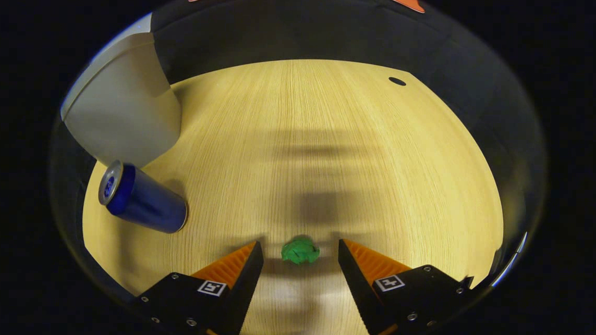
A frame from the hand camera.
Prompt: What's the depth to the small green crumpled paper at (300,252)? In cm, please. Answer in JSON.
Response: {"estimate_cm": 13}

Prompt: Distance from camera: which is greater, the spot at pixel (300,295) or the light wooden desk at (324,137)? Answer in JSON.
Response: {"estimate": "light wooden desk at (324,137)"}

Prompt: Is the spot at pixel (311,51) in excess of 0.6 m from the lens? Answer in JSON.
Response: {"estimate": false}

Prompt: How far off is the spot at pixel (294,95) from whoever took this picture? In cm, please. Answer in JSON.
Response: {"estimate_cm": 25}

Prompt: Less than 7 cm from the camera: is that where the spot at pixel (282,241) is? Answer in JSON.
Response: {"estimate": false}

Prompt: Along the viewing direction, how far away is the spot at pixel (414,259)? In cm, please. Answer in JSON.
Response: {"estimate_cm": 12}

